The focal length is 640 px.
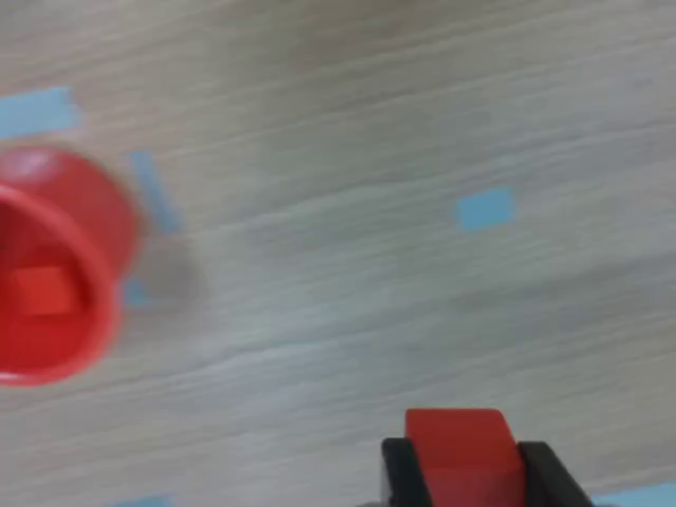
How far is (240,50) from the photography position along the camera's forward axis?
289 millimetres

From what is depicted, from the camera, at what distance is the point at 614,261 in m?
0.343

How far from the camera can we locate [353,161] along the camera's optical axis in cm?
31.4

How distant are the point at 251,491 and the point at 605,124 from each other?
29.5 centimetres

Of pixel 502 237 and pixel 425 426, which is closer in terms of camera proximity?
pixel 425 426

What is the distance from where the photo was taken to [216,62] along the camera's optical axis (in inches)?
11.47

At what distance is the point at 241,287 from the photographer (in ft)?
1.130

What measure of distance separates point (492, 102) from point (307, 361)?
0.562 feet

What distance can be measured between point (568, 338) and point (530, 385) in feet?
0.118

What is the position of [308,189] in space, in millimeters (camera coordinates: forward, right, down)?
(320, -14, -33)

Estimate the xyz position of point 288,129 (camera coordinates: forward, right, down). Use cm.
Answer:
(30.6, -2.3, -6.0)

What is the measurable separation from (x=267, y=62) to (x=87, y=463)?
26.5 centimetres

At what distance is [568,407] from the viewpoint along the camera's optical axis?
1.262 ft

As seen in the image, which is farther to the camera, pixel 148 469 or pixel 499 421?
pixel 148 469

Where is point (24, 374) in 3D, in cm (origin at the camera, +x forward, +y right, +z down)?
(27.9, -13.3, 5.1)

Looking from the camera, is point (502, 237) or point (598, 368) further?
point (598, 368)

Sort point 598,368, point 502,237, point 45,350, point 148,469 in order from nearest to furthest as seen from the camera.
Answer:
point 45,350
point 502,237
point 598,368
point 148,469

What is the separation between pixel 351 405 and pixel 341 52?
20.1cm

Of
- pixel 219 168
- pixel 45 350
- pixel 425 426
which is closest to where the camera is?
pixel 425 426

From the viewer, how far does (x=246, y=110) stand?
0.301 meters

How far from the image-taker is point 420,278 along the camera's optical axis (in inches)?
13.55

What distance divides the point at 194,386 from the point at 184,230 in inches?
3.85

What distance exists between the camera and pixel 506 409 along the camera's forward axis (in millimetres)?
385
